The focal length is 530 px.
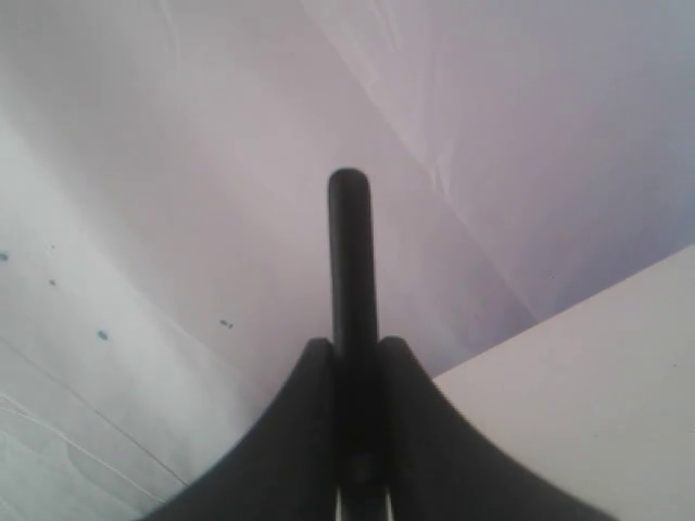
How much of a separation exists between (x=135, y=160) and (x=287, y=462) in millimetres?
374

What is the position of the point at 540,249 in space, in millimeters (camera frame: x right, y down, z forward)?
(164, 10, 455)

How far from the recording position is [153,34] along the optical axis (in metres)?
0.36

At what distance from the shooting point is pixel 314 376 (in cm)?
9.9

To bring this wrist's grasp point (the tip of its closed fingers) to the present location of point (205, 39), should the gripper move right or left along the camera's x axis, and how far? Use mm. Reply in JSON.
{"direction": "left", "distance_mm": 96}

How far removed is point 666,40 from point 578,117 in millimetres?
73

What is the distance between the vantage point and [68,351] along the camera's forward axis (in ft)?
1.67

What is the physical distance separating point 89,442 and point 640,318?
1.771 ft

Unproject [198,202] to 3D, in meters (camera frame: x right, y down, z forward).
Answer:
(-0.117, -0.028, 0.421)

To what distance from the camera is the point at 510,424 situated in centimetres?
33.6

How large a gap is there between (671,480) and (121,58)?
1.333ft

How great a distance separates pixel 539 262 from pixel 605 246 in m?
0.05

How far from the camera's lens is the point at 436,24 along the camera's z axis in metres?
0.36

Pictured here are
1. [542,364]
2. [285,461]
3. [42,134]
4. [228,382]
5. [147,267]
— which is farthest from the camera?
[228,382]

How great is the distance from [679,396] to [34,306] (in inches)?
19.61

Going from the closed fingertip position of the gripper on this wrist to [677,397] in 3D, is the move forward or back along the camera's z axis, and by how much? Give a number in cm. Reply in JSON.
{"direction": "forward", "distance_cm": 16.8}

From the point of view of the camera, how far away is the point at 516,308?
0.48 metres

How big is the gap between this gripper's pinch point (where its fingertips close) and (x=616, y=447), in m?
0.23

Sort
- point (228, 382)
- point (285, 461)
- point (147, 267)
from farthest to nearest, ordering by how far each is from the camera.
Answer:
point (228, 382)
point (147, 267)
point (285, 461)

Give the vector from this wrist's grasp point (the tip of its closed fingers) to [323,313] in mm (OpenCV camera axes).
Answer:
(-23, 34, 358)

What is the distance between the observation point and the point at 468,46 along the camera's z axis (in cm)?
37.0

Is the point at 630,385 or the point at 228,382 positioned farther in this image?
the point at 228,382

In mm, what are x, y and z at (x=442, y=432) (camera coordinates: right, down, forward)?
(14, 29, 79)

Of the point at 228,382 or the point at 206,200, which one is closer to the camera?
the point at 206,200

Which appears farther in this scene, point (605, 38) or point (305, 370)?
point (605, 38)

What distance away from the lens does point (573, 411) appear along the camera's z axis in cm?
31.8

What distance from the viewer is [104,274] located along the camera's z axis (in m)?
0.46
